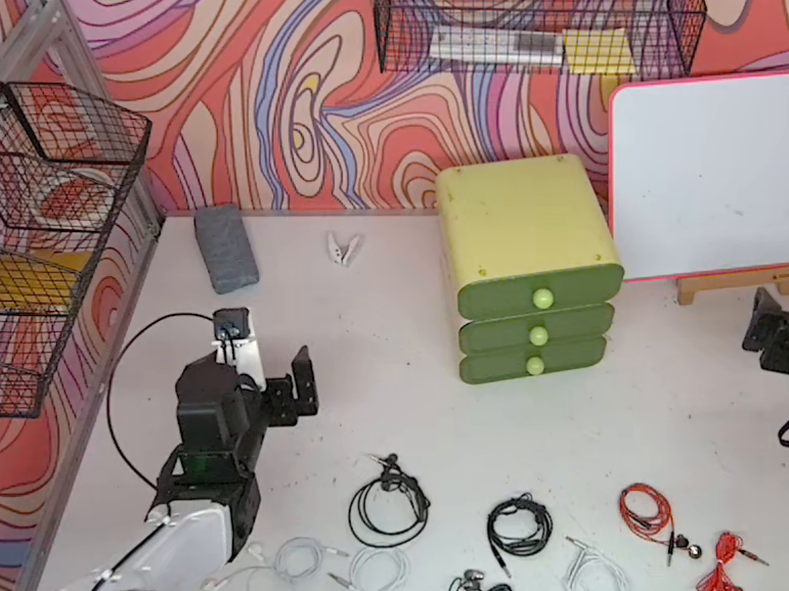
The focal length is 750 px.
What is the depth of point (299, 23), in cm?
101.4
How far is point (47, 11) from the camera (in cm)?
93.5
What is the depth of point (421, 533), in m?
0.890
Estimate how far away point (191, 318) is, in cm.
72.5
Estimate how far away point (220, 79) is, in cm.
107.4
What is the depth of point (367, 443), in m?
0.982
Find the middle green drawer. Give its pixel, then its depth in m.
(579, 323), 0.934 m
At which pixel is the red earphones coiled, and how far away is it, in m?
(648, 513), 0.909 m
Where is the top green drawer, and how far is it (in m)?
(603, 284), 0.875 m
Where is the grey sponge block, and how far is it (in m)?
(224, 236), 1.161 m
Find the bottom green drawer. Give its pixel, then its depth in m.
(561, 358), 1.005 m
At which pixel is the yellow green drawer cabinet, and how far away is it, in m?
(534, 270), 0.862 m
